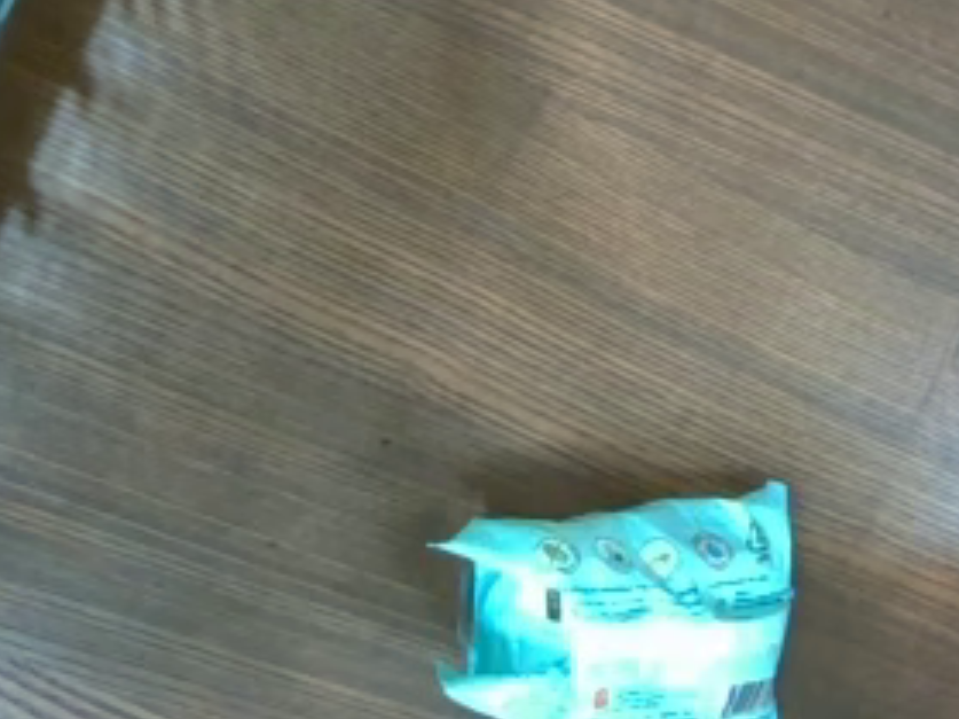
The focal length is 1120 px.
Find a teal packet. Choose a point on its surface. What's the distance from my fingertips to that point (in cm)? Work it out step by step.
Where the fingertips would meet: pixel (467, 615), depth: about 9.5 cm
Teal packet: pixel (623, 631), depth: about 31.1 cm
Ahead = object depth - fingertip depth = 31.1 - 9.5 = 21.6 cm
Right of the fingertips: about 4.1 cm
Down from the fingertips: about 8.1 cm
Straight-line distance = sqrt(ahead^2 + right^2 + down^2) = sqrt(21.6^2 + 4.1^2 + 8.1^2) = 23.4 cm
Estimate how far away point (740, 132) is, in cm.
35.6
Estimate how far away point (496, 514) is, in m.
0.348
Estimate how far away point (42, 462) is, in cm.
32.4
